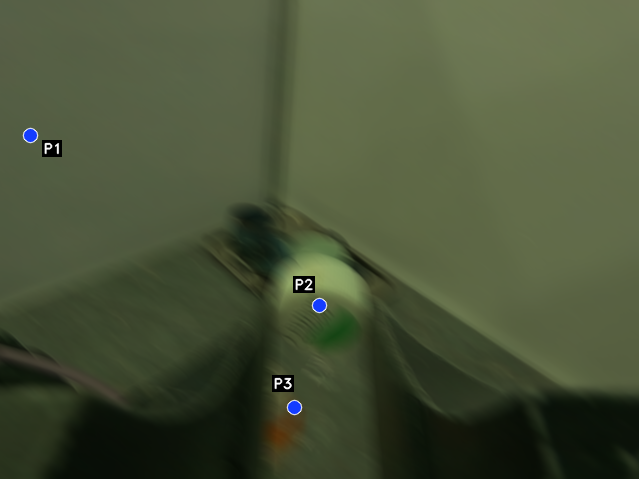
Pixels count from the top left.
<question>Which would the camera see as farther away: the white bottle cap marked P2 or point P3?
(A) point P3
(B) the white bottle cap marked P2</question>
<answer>(A) point P3</answer>
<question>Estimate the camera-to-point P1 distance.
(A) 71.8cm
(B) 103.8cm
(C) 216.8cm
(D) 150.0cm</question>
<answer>(A) 71.8cm</answer>
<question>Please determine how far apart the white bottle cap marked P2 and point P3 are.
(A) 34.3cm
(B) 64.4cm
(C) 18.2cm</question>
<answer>(A) 34.3cm</answer>
